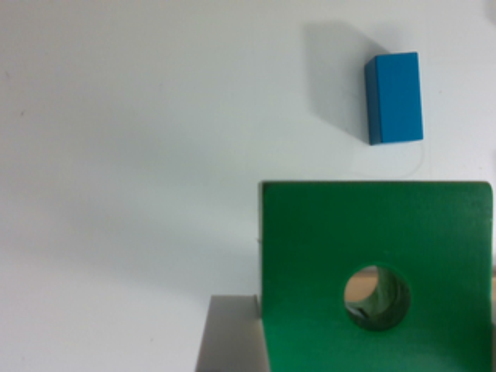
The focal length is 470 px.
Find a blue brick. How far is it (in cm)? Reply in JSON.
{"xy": [391, 73], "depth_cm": 32.6}
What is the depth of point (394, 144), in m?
0.35
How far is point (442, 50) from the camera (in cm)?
35.1
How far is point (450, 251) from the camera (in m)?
0.10
